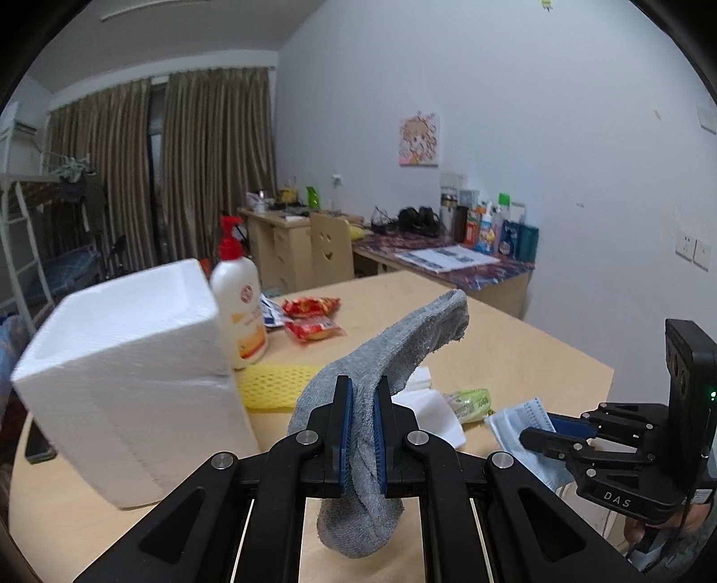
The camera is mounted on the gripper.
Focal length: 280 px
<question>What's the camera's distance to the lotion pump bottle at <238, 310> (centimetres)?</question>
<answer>31.3cm.</answer>
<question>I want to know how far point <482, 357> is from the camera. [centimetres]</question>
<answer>38.1cm.</answer>
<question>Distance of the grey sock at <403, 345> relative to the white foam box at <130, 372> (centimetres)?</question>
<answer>15.9cm.</answer>
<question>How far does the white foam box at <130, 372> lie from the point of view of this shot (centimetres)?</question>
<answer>11.8cm.</answer>
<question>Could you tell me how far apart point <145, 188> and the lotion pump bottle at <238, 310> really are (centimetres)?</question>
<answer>344.6cm.</answer>
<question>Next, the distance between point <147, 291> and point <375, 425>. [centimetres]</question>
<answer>22.6cm.</answer>
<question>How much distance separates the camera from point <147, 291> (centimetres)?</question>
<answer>19.0cm.</answer>
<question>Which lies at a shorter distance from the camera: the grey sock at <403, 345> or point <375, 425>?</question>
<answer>Point <375, 425>.</answer>
